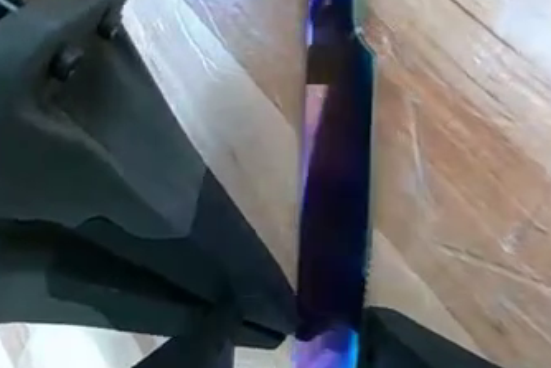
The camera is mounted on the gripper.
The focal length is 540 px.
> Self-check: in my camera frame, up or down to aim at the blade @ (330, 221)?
up
